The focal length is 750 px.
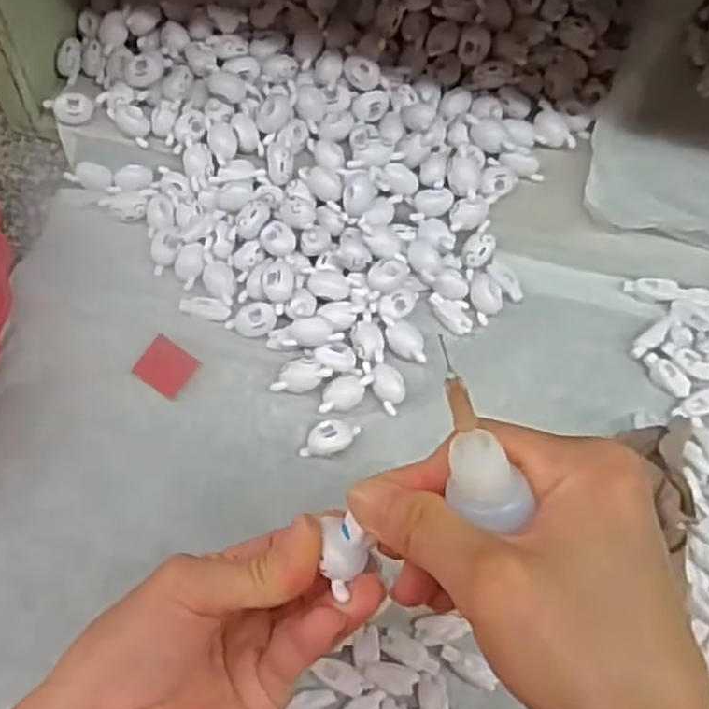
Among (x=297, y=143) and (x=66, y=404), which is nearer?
(x=66, y=404)

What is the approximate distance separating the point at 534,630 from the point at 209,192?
1.078ft

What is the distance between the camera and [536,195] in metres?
0.480

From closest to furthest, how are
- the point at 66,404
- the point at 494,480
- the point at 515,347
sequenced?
the point at 494,480 → the point at 66,404 → the point at 515,347

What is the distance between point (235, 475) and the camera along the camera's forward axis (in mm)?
399

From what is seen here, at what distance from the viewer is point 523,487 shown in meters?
0.221

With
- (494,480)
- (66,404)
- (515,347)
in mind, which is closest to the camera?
(494,480)

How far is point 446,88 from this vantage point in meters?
0.488

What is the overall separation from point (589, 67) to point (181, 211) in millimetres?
276

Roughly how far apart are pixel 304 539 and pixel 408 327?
20.7cm

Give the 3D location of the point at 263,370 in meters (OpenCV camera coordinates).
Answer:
(-0.054, 0.009, 0.421)

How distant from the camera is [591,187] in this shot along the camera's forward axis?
0.460m

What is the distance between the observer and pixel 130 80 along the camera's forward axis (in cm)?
44.6

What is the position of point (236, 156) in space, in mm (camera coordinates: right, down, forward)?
(-74, -121, 451)

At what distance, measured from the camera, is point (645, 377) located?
446mm

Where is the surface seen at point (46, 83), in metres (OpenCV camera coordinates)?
(-0.197, -0.172, 0.451)

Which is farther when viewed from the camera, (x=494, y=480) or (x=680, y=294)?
(x=680, y=294)

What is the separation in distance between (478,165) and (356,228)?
0.082m

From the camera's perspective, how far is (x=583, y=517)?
0.206 m

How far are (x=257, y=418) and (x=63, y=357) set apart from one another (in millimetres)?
115

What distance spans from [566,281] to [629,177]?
7.2cm

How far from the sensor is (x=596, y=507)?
208 mm
